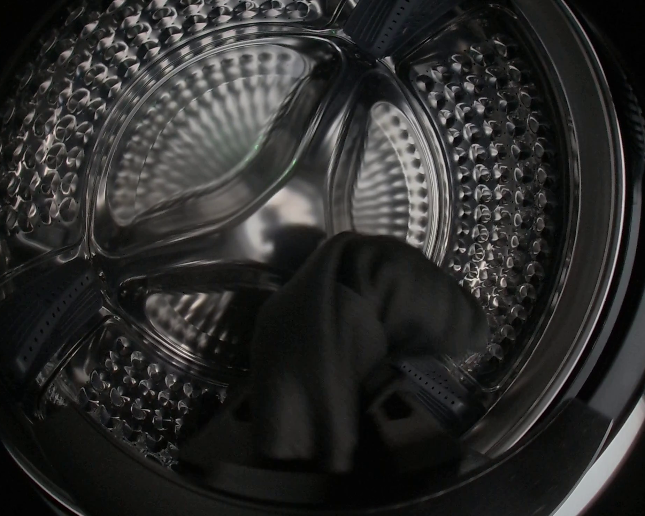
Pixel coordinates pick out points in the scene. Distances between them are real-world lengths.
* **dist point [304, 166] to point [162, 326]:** 254 mm
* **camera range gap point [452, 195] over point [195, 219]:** 71 mm
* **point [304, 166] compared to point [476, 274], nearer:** Point [304, 166]
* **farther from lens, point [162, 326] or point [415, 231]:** Point [415, 231]
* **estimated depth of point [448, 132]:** 179 mm
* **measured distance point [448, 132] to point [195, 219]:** 317 mm
